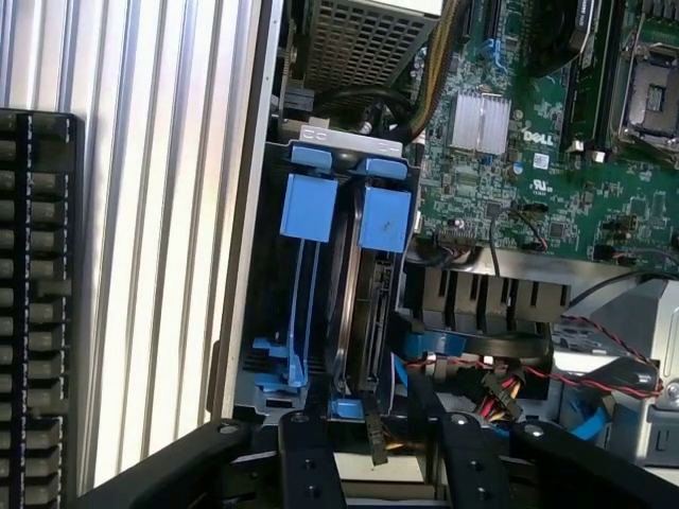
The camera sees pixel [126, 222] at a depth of 12.5 inches.
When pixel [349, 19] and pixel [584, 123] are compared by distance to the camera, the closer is pixel [349, 19].
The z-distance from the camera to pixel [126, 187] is 12.5 inches.
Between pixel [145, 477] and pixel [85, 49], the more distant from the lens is pixel [85, 49].
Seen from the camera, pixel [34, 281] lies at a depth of 11.1 inches.
